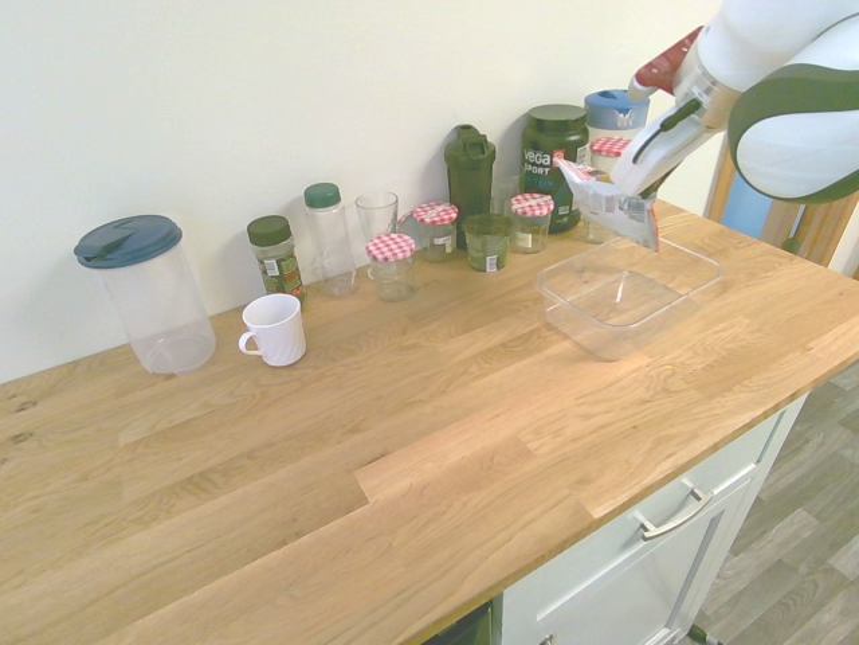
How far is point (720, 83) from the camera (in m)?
0.451
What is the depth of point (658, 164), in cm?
49.5
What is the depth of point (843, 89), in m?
0.316
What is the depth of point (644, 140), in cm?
49.2
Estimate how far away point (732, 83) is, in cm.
44.3
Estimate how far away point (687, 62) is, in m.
0.472
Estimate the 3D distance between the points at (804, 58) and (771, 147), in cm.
6.2
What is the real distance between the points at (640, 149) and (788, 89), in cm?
14.9
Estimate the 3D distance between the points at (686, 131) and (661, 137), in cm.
3.1
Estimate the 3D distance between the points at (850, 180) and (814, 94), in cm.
6.2
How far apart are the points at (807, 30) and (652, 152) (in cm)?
13.7
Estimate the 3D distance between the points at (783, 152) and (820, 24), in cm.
11.8
